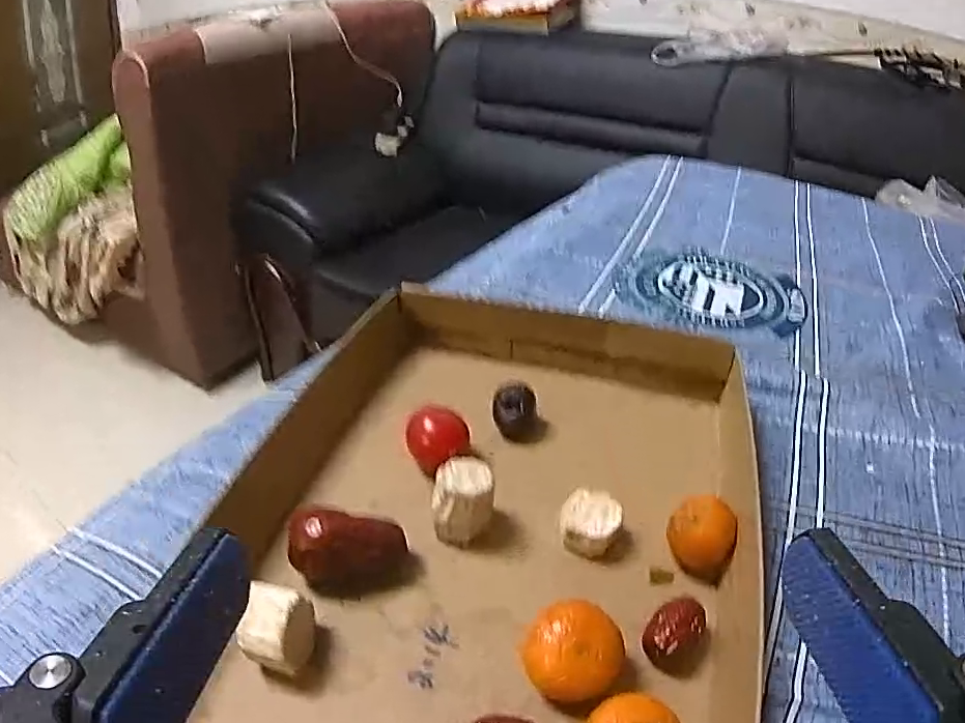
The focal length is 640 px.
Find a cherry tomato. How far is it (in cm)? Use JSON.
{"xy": [435, 434], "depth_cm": 29.1}
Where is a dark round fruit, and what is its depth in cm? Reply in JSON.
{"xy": [516, 408], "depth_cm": 31.9}
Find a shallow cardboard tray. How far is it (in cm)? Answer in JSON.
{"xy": [739, 447], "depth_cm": 29.2}
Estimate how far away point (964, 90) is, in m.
1.14
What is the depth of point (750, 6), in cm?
140.5
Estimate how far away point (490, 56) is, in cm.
158.5
